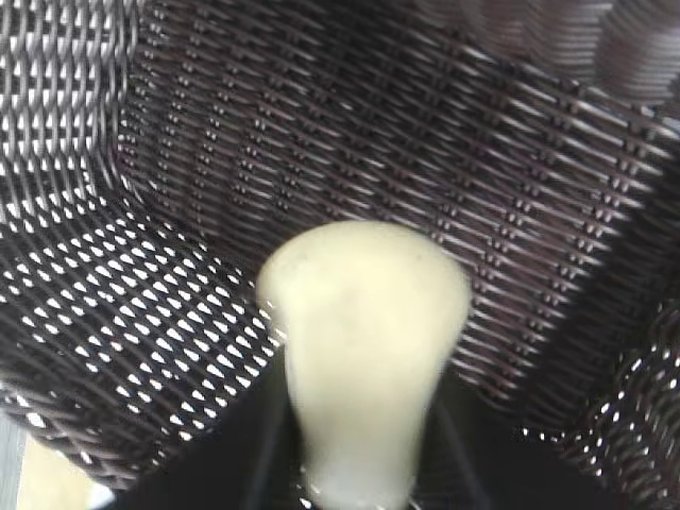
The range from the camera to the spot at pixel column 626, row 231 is 17.8 cm.
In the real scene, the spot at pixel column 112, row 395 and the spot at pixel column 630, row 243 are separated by 17.8 cm, point to point.
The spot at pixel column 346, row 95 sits 19.9 cm from the camera.
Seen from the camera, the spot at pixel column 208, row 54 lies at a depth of 21.5 cm.
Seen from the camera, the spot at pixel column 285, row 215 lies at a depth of 21.7 cm.
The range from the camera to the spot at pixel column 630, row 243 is 17.8 cm.
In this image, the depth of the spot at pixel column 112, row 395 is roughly 18.5 cm.
